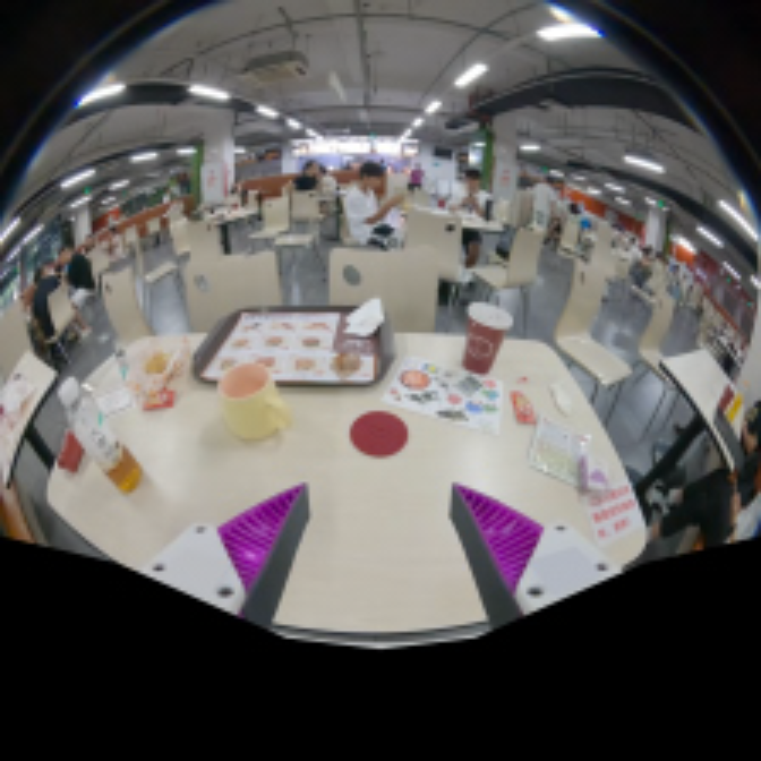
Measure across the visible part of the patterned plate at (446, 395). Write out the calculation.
Physical span ≈ 20.4 cm
Edges: (397, 379), (501, 409)
Apparent span = √((501 − 397)² + (409 − 379)²) = 108 px
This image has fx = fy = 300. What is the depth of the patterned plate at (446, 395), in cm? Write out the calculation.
Distance = focal length × physical span / apparent span = 300 × 20.4 / 108 = 56.7 cm
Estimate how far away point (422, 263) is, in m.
0.884
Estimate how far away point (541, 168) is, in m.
5.206
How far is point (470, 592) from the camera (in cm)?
26.9
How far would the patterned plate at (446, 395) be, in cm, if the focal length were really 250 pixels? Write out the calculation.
Distance = focal length × physical span / apparent span = 250 × 20.4 / 108 = 47.2 cm
